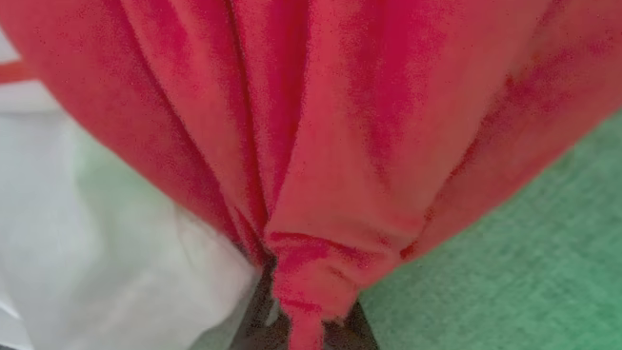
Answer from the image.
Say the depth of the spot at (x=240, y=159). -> 8.5cm
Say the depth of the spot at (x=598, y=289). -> 8.3cm
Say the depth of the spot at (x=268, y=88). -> 8.0cm
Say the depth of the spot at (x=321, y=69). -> 7.2cm
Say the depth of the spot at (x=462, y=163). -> 7.8cm
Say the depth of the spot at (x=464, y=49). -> 6.6cm
